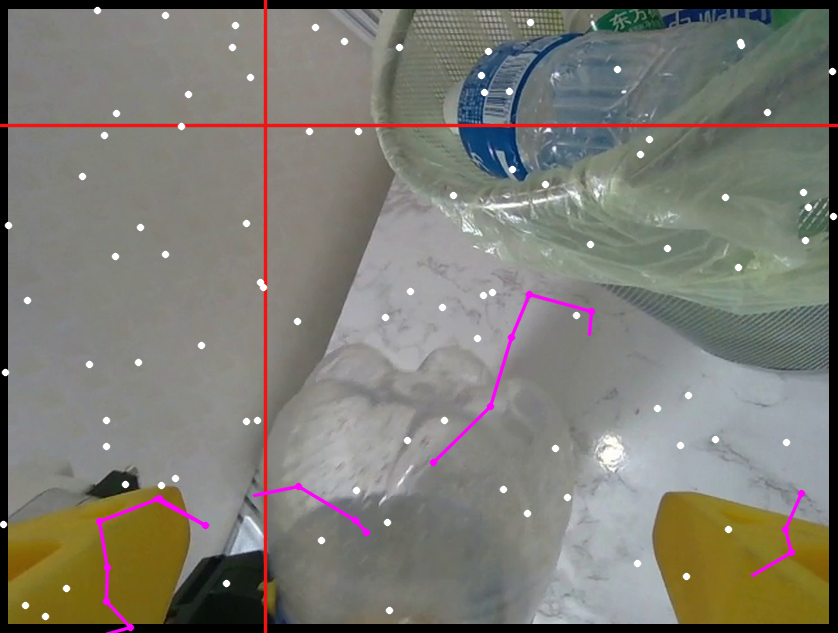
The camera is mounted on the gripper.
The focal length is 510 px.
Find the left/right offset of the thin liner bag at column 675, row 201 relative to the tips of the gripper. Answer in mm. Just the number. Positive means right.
62
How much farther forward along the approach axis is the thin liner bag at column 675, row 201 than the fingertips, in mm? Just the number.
56
